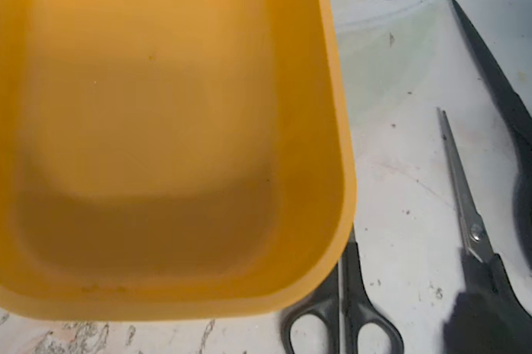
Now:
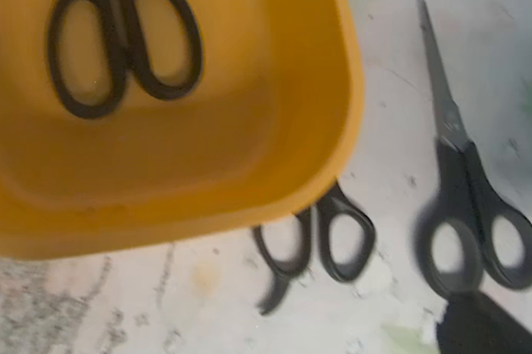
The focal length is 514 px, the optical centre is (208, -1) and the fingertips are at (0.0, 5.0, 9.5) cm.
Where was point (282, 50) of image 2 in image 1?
[288, 153]
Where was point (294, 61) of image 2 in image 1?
[298, 163]
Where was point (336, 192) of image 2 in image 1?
[362, 298]
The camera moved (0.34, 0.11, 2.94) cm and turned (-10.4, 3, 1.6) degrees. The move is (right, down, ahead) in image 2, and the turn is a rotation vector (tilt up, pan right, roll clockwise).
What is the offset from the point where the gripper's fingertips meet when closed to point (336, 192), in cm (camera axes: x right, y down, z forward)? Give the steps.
Match in image 1: (362, 298)
Lens distortion: small, but non-square pixels can throw off triangulation
Estimated depth: about 24.1 cm
Right of the camera: about 6.0 cm
Down from the camera: about 8.5 cm
From the fingertips = (right, down, depth) - fingertips = (6.0, 8.5, 24.1) - (0.0, 5.0, 9.5) = (6.0, 3.5, 14.6) cm
If I closed now, would that point be between the fingertips? no
